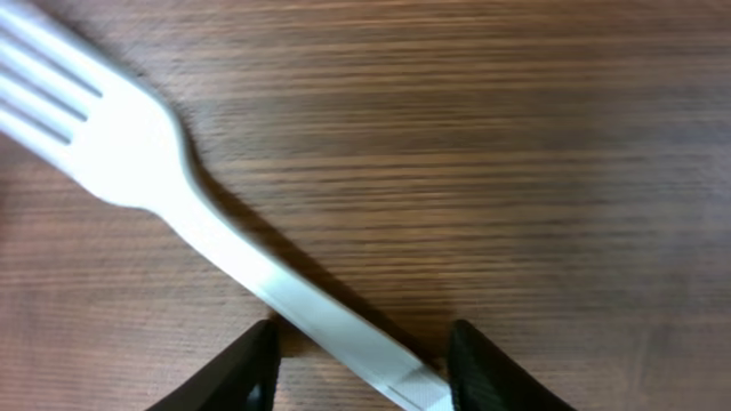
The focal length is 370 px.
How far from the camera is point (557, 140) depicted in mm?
88

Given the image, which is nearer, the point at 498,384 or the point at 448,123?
the point at 498,384

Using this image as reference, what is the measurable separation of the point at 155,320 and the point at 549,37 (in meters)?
0.122

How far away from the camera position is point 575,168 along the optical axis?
8.9 cm

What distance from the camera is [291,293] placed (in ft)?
0.309

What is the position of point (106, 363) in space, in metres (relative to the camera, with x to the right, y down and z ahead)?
(-0.072, 0.044, 0.102)

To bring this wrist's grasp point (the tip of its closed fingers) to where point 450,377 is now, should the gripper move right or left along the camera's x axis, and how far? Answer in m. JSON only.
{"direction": "right", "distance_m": 0.022}

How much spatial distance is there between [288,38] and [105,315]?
8.8cm

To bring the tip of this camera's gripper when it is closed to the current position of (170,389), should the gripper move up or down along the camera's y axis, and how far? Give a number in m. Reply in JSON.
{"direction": "down", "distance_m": 0.018}

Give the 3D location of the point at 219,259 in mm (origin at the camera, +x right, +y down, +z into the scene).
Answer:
(-37, 13, 94)

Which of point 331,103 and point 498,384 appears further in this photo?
point 331,103

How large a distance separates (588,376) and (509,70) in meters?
0.084

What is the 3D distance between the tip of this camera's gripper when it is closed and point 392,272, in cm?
1.9

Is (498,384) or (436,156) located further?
(436,156)

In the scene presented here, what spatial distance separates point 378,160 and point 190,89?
1.89 inches

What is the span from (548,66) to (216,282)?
0.098 m

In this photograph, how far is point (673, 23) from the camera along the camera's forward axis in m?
0.083

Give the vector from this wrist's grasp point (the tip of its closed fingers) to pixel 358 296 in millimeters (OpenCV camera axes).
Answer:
(-1, -10, 2)

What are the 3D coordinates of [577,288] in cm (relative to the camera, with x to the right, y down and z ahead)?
(5.5, 2.1, 9.5)

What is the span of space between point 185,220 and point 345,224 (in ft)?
0.131

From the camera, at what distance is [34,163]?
9.2 cm

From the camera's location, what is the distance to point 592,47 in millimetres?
84

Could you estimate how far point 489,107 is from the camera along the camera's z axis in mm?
87

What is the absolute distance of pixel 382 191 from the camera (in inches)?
3.59

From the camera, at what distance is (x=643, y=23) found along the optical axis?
0.272 feet
